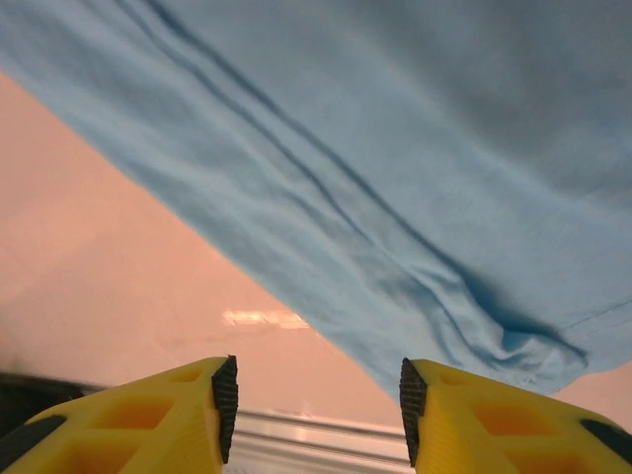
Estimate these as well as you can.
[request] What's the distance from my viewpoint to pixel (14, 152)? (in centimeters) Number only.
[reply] 20.6
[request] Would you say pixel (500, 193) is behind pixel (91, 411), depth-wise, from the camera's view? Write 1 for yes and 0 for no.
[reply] 1
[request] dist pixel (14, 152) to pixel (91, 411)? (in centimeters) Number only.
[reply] 20.1
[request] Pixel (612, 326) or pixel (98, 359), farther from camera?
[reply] pixel (98, 359)
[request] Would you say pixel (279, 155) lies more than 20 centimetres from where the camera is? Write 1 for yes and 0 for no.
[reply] 0
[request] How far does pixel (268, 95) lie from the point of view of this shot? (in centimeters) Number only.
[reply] 14.2
